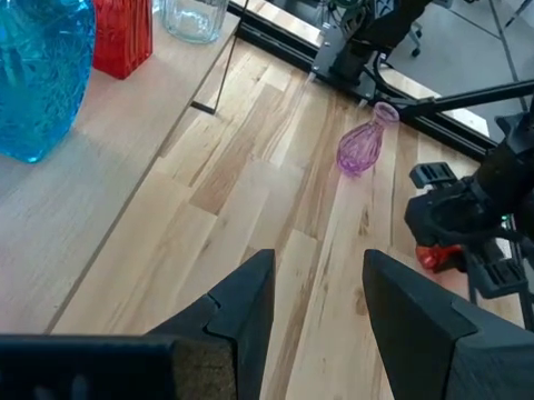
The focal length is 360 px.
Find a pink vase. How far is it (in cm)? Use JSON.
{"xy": [359, 145], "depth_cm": 51.7}
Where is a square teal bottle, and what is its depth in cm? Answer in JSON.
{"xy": [13, 45], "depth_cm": 15.6}
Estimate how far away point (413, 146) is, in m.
0.67
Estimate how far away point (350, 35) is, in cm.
61.0
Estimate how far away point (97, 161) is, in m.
0.24
